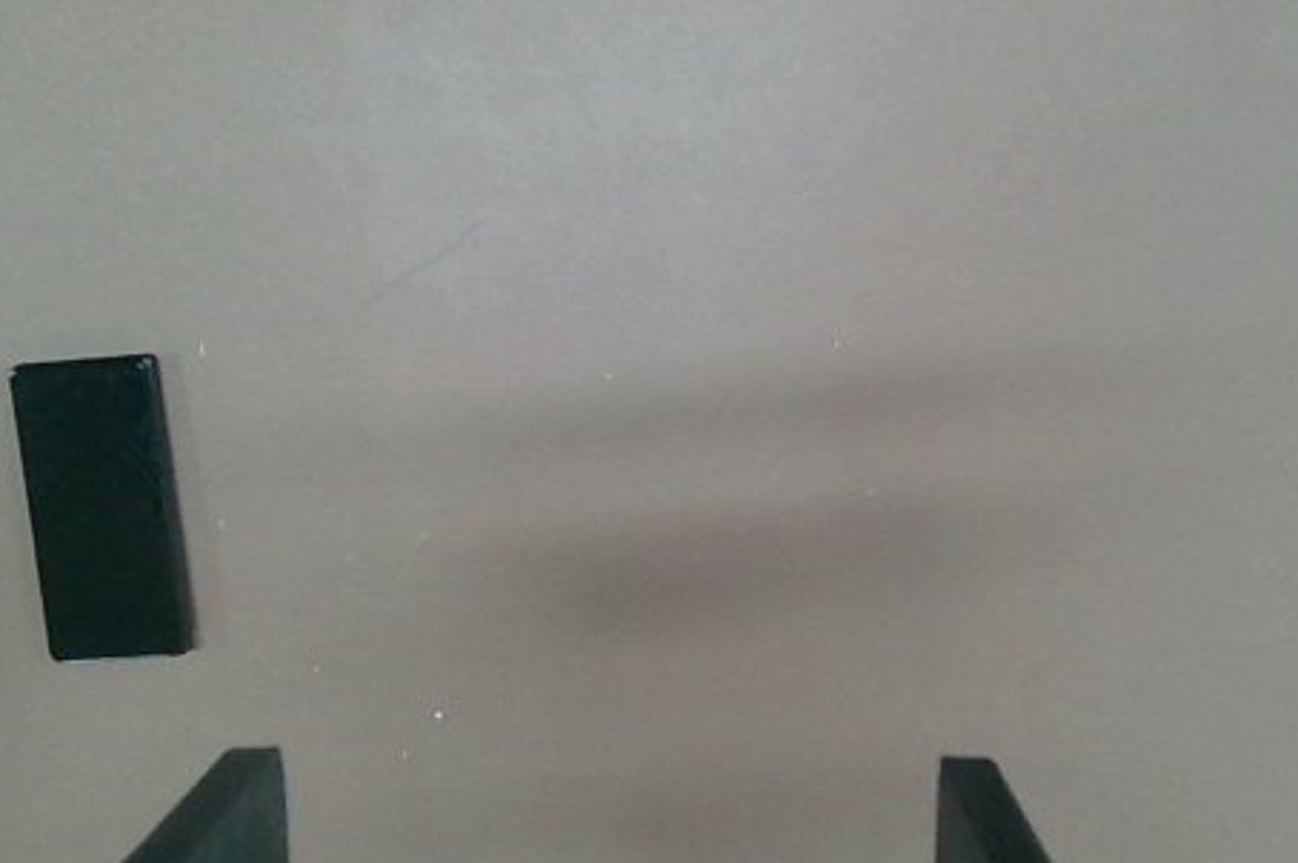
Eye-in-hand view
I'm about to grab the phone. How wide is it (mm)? 77 millimeters.
